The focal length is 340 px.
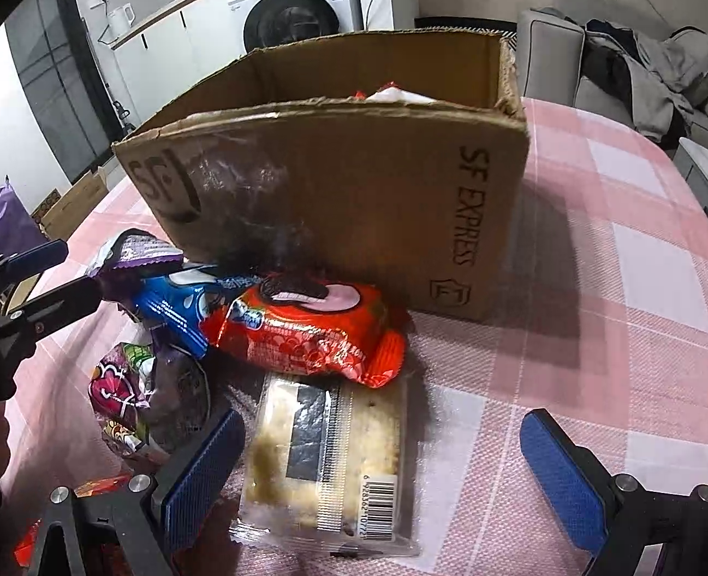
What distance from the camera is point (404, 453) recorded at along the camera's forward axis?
0.451 ft

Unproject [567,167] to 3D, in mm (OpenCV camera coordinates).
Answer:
(204, -123, 263)

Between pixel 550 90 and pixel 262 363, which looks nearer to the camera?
pixel 262 363

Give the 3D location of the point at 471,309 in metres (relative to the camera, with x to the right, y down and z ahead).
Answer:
(0.061, 0.011, 0.166)

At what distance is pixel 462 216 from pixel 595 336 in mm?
117

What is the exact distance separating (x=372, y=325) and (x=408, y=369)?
0.04 metres

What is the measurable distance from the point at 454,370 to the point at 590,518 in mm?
108

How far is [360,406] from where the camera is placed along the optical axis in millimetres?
137

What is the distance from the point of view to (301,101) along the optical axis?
4.23 inches

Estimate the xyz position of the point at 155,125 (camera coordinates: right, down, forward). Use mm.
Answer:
(-142, -118, 187)

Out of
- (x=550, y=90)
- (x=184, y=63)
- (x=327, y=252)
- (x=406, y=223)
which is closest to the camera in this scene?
(x=406, y=223)

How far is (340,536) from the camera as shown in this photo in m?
0.10

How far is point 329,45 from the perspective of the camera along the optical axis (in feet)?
0.76

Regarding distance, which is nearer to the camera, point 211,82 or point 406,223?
point 406,223

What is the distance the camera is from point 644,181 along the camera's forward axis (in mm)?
243

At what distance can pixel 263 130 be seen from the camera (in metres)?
0.12

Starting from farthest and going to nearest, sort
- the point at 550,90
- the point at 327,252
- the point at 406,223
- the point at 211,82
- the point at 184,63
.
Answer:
the point at 184,63 → the point at 550,90 → the point at 211,82 → the point at 327,252 → the point at 406,223

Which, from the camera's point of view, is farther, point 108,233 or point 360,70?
point 108,233

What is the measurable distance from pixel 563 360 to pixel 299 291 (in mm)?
142

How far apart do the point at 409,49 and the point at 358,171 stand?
0.18m

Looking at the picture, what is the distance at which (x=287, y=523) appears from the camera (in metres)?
0.11

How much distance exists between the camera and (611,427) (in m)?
0.12

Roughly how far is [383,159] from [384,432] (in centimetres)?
10.7
